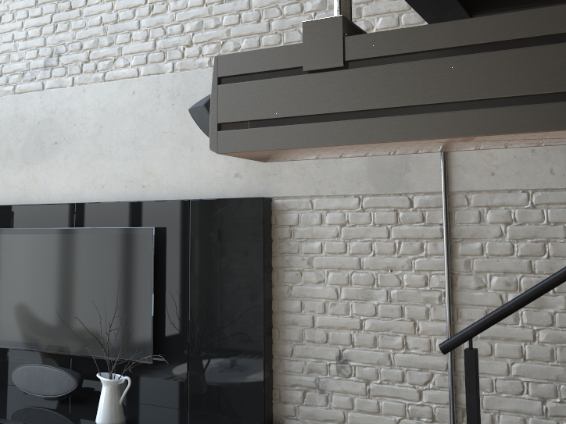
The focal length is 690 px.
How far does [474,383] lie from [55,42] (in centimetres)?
355

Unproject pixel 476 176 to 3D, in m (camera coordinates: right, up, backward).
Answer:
(0.92, 0.17, -3.34)

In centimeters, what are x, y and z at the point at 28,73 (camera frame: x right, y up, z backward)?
(-178, 96, -471)

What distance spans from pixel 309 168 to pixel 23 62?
7.71 feet

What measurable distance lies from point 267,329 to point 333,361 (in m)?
0.38

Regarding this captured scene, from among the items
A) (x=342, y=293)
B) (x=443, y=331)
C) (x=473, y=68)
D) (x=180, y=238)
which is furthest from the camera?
(x=180, y=238)

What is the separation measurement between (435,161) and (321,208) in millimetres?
648

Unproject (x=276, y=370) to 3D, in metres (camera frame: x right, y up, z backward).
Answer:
(-0.04, -0.85, -3.80)

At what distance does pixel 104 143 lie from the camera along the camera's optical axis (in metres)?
4.37

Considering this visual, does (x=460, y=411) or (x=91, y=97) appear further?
(x=91, y=97)

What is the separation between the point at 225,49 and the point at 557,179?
195 cm

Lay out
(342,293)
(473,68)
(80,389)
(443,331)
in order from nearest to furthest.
(473,68), (443,331), (342,293), (80,389)

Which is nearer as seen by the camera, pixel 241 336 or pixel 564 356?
pixel 564 356

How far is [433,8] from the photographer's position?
2219mm

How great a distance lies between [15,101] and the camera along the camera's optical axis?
4.75 m

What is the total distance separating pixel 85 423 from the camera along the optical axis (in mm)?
3653

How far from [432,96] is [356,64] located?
93 millimetres

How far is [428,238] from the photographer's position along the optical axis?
3.44m

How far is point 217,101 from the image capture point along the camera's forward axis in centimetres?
81

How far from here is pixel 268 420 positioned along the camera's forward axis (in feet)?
12.3

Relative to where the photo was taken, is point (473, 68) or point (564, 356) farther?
point (564, 356)

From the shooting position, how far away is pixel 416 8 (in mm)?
2217

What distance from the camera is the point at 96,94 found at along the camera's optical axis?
174 inches
